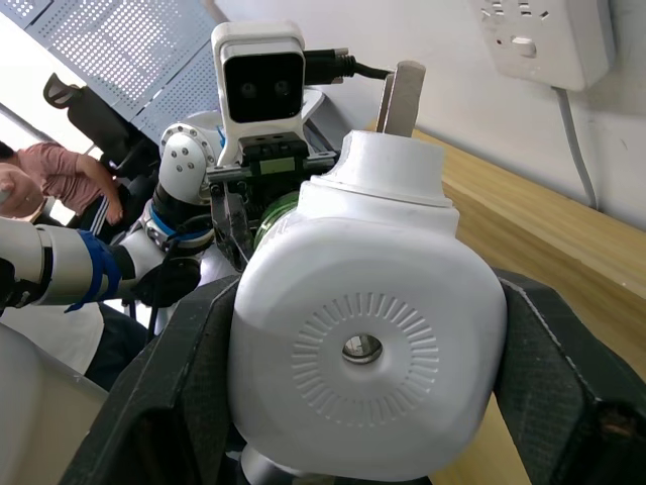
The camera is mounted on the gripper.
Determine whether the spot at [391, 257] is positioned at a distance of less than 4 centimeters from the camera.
No.
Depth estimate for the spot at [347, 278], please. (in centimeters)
7.6 centimeters.
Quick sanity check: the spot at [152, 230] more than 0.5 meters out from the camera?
No.
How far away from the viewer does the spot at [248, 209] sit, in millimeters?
206 millimeters.
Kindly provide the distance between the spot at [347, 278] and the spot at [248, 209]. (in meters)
0.139 meters.
